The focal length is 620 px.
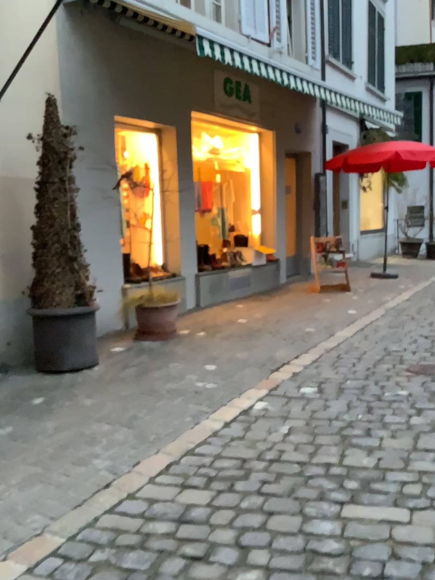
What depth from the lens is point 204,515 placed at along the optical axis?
8.94 ft

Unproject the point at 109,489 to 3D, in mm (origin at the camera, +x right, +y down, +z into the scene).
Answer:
(-529, 972, 3001)

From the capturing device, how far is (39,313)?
192 inches

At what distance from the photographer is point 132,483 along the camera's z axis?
3063mm

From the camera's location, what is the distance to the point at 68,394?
4360 millimetres

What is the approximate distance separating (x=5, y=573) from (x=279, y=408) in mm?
2104

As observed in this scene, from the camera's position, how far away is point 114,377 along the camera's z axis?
4727mm

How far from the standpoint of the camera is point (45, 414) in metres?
3.97

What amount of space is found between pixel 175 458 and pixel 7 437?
1036mm

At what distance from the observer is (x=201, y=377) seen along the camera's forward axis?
4733 mm

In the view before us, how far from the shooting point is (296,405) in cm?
408

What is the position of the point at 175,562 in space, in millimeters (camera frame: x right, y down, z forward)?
(-163, 1047, 2385)

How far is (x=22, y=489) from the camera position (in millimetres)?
2987

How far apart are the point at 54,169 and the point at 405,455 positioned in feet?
10.9

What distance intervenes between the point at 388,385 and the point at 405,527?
1.94 metres

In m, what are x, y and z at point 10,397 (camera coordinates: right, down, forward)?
(-1.45, 0.76, 4.31)
